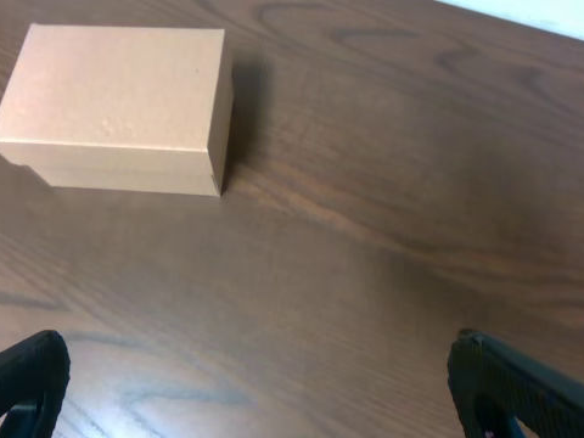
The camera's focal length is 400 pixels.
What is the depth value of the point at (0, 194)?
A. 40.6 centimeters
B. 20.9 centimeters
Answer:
A.
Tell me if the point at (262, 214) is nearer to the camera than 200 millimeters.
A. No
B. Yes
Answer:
A.
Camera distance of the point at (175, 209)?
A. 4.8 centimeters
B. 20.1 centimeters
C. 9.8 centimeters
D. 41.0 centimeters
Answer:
D.
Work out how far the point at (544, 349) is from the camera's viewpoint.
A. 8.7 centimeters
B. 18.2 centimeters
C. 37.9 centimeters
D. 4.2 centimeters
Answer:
C.
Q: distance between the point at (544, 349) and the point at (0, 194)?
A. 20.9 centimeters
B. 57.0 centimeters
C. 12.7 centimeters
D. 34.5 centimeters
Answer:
B.
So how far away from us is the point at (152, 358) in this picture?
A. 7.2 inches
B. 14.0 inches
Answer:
B.
